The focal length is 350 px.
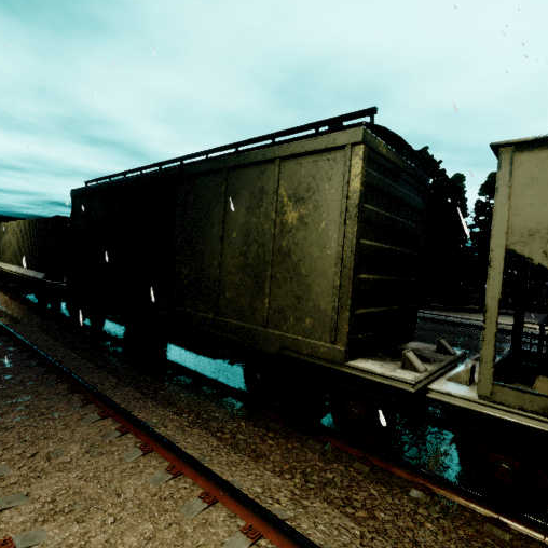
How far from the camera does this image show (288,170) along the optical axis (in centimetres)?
579

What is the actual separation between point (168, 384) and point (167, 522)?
4.09 meters

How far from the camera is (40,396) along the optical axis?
6339mm

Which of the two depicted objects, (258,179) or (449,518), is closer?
(449,518)

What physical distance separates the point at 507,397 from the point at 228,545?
10.8ft

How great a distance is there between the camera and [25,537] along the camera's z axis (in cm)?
321

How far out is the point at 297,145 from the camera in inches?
221

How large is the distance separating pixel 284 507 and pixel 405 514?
1.44 meters

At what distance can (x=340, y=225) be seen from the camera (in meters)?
5.08

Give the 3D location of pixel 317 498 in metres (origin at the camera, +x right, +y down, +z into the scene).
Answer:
(0.54, 2.81, 4.37)

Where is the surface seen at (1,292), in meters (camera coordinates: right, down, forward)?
(-15.54, 1.04, 19.14)

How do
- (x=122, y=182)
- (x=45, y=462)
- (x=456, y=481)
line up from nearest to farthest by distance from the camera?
(x=45, y=462)
(x=456, y=481)
(x=122, y=182)

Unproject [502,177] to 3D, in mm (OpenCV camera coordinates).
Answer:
(2514, -1074, 3898)

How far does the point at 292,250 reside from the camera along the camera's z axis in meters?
5.68

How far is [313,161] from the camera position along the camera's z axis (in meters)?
5.48

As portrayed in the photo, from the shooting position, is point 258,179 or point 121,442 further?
point 258,179

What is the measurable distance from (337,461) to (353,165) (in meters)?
4.31

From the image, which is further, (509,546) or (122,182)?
(122,182)

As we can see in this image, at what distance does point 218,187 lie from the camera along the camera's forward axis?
693 centimetres

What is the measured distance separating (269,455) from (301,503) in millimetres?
1061

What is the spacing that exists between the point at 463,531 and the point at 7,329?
477 inches

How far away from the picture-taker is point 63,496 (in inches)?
151

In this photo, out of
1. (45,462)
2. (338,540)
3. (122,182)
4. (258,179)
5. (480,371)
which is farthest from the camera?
(122,182)
